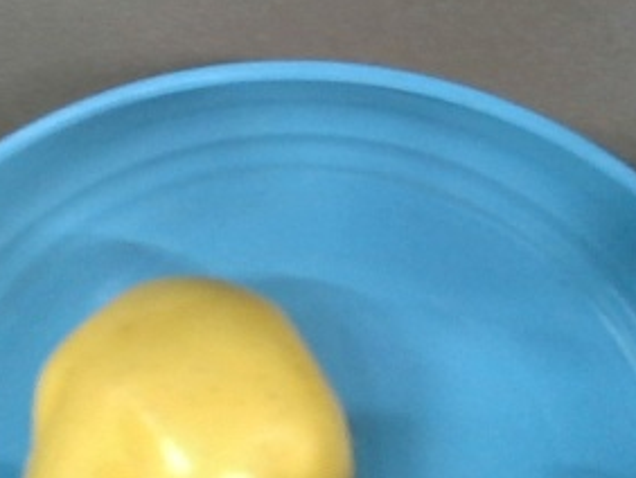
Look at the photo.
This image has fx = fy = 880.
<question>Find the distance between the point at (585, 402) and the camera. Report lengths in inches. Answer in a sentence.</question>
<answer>The camera is separated from the point at (585, 402) by 6.9 inches.</answer>
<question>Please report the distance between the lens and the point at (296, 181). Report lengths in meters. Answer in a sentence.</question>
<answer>The point at (296, 181) has a depth from the camera of 0.166 meters.</answer>
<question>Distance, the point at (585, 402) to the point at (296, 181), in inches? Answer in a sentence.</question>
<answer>Taking depth into account, the point at (585, 402) and the point at (296, 181) are 2.9 inches apart.</answer>
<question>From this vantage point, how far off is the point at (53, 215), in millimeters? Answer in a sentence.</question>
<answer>Along the camera's viewing axis, the point at (53, 215) is 163 millimeters out.</answer>
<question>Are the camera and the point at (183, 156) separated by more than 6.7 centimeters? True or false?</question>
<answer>True</answer>
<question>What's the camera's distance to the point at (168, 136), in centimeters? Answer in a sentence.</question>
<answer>In this image, the depth of the point at (168, 136) is roughly 16.0 centimeters.</answer>
